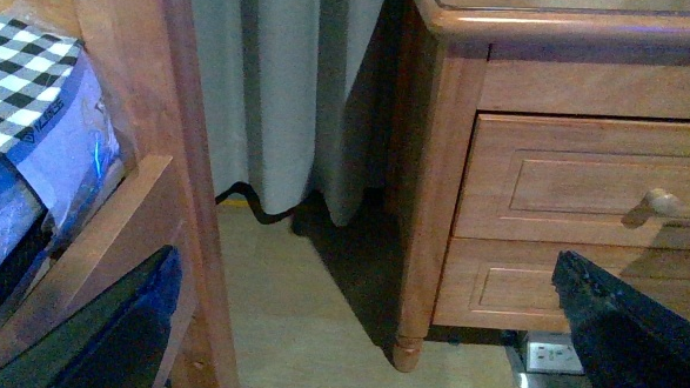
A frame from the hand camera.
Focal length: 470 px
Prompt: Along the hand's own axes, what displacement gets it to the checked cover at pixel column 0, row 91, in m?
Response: left: 0.184, down: 0.021, forward: 0.163

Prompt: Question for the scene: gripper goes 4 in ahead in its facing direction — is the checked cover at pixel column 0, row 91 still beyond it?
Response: Yep.

